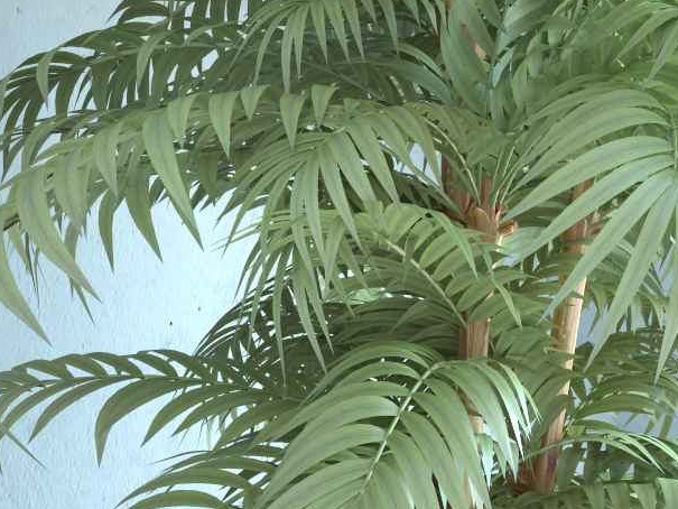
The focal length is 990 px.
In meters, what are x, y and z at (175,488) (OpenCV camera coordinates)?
(-0.31, 0.44, 1.88)

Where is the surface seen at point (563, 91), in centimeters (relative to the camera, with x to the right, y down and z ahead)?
(14, -11, 64)

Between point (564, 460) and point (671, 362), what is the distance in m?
0.21

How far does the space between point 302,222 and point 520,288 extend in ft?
1.09

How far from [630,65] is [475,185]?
6.6 inches

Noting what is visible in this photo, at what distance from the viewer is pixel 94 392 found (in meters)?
1.80

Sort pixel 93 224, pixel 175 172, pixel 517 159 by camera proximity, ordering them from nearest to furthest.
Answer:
pixel 175 172 < pixel 517 159 < pixel 93 224

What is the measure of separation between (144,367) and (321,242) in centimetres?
132

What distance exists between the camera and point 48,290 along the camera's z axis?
69.0 inches

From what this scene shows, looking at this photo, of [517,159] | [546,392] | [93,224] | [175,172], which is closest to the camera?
[175,172]

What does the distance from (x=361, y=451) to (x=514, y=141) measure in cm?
27

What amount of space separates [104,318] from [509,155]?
1.17 m

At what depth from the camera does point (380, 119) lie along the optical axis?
25.0 inches

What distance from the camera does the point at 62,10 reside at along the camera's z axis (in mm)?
1751

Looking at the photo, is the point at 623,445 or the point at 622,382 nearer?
the point at 623,445

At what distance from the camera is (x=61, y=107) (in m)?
0.88

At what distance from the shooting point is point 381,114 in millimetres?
643

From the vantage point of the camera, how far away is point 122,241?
1.82 metres

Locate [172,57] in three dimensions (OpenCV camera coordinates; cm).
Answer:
(-14, -17, 88)

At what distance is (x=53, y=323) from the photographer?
1.76 m

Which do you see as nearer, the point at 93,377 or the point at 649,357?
the point at 93,377

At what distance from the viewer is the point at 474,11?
31.7 inches

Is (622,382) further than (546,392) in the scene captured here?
Yes
